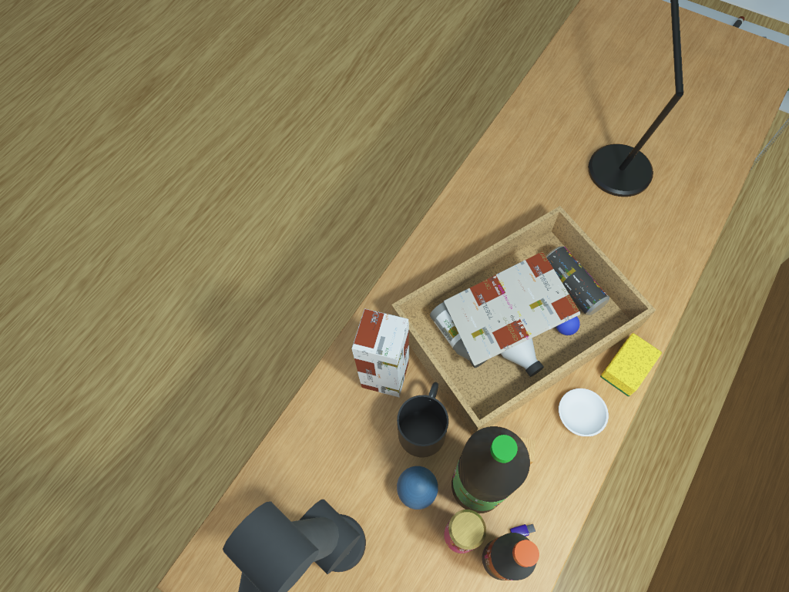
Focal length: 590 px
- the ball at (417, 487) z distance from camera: 92.1 cm
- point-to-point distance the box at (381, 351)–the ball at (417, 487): 22.6 cm
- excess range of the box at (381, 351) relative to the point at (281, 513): 28.3 cm
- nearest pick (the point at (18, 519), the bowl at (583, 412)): the bowl at (583, 412)
